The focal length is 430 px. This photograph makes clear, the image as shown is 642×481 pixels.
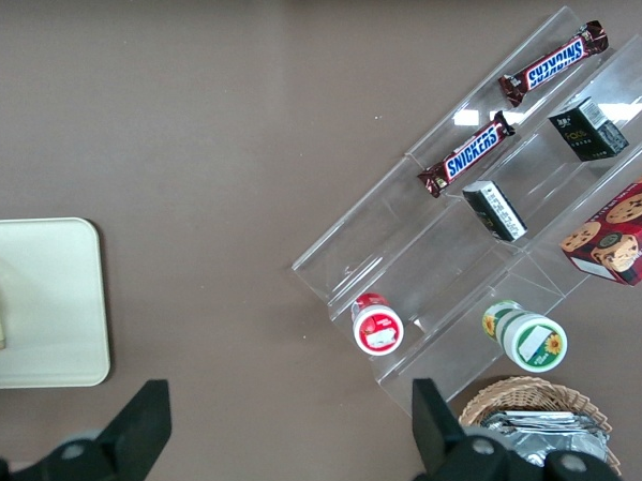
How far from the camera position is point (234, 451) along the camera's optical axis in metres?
0.661

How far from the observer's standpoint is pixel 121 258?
0.628 m

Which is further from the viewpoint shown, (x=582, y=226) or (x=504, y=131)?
(x=504, y=131)

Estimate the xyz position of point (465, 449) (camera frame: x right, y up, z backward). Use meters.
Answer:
(0.033, -0.048, -0.099)

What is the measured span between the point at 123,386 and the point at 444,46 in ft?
2.246

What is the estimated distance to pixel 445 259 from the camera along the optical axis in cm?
61.9

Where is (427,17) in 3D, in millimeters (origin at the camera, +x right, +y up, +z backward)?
(146, 306, -584)

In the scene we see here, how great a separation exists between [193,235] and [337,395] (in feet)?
1.061

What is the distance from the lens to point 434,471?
94 mm

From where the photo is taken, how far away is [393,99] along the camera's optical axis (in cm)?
59.9

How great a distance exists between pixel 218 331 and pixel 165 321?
0.262 feet

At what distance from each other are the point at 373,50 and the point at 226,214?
1.018 feet

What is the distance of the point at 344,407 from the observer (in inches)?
25.56

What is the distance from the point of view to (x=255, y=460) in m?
0.663

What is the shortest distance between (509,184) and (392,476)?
476mm

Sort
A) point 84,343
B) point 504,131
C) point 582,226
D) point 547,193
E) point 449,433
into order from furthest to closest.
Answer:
point 84,343
point 547,193
point 504,131
point 582,226
point 449,433

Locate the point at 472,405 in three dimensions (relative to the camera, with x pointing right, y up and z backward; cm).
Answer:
(21.7, -23.8, -61.7)

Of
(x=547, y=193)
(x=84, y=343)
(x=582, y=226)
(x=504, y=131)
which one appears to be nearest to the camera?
(x=582, y=226)

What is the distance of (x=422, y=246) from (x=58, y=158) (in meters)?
0.539

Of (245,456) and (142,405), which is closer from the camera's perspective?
(142,405)

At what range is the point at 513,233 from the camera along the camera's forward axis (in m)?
0.465

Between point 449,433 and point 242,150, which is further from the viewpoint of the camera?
point 242,150

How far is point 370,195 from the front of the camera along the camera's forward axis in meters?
0.609
